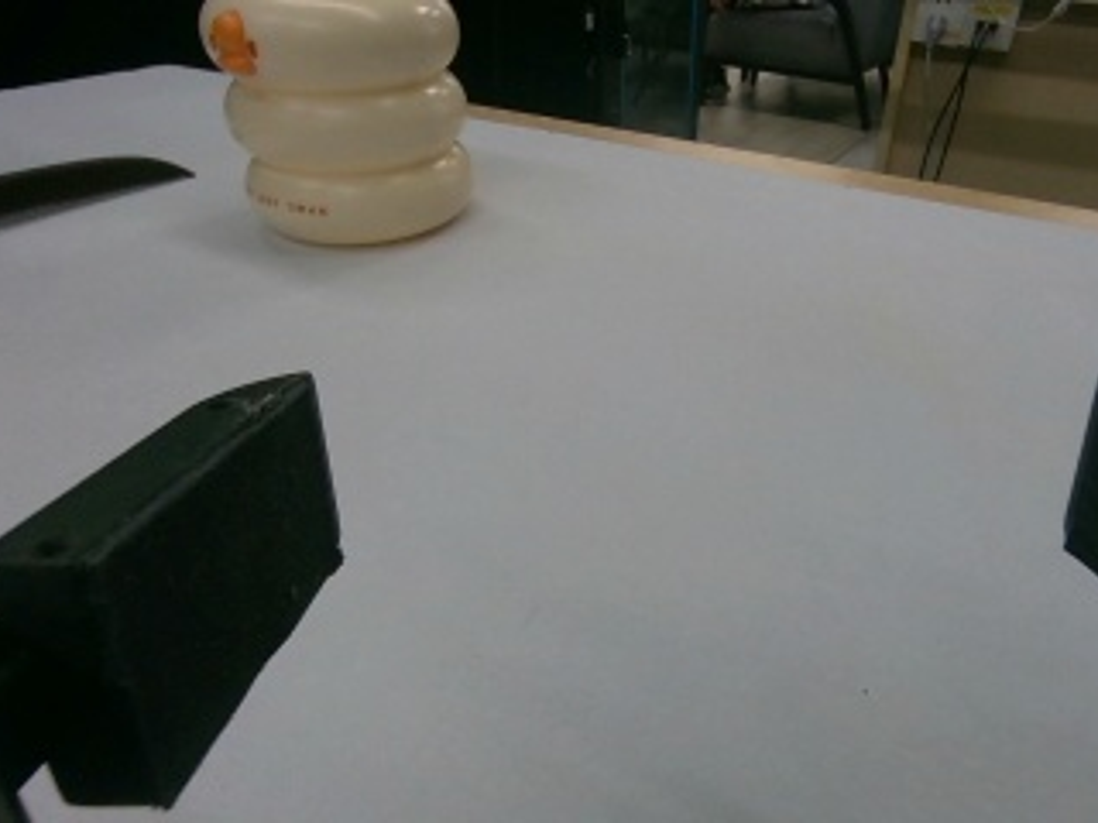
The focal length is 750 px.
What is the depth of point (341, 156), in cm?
30.7
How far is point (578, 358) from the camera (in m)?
0.263
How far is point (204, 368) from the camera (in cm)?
25.2
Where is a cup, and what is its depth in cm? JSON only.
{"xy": [351, 118], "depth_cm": 30.2}
